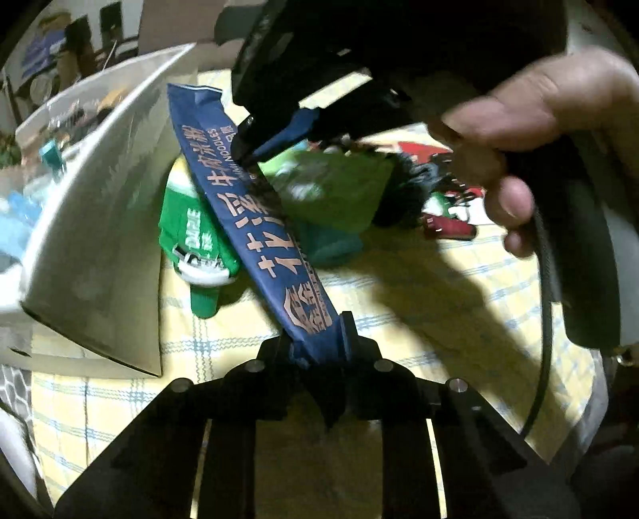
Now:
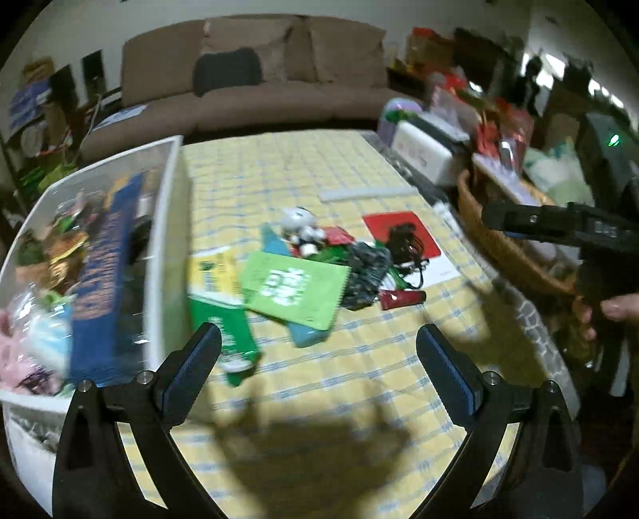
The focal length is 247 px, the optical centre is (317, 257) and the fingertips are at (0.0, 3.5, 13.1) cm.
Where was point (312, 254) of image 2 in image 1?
[338, 154]
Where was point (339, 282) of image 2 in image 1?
[377, 180]
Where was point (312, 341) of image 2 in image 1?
[332, 260]
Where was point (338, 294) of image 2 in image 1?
[376, 193]
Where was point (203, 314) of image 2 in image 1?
[172, 206]
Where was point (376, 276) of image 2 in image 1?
[422, 190]
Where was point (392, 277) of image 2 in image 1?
[437, 202]
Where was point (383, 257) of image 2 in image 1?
[429, 171]
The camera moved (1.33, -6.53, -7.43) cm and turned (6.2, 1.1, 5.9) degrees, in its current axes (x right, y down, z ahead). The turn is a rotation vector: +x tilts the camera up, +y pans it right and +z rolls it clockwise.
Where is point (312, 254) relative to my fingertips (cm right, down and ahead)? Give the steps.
In image 1: (338, 154)
Lens distortion: small
With the camera's turn undone = (338, 154) rotated by (-6.2, -1.1, -5.9) degrees = (324, 183)
Shift in y = 183 - 254 = -71 px
Pixels from centre = 183 - 257 = -74 px
Depth = (focal length * move down - pixels from centre * move ahead) / shift = (247 * (-6.53) - (-74) * (-7.43)) / (-71) = (-1612.91 - 549.82) / (-71) = -2162.73 / (-71) = 30.5 cm
Right of the camera = (x - centre x) * depth / focal length = (312 - 317) * 30.5 / 247 = -0.6 cm
Down from the camera = (y - centre y) * depth / focal length = (254 - 257) * 30.5 / 247 = -0.4 cm
From the fingertips = (right, down, depth) - fingertips = (-0.6, -0.4, 30.5) - (0.0, 3.5, 13.1) = (-0.6, -3.9, 17.4) cm
Between the fingers? no
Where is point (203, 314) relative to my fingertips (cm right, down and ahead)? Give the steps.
In image 1: (172, 206)
Lens distortion: too large to triangulate
Estimated depth ≈ 21.8 cm
Right of the camera ≈ -11.2 cm
Down from the camera ≈ 5.6 cm
From the fingertips = (right, down, depth) - fingertips = (-11.2, 5.6, 21.8) - (0.0, 3.5, 13.1) = (-11.2, 2.1, 8.7) cm
Between the fingers? no
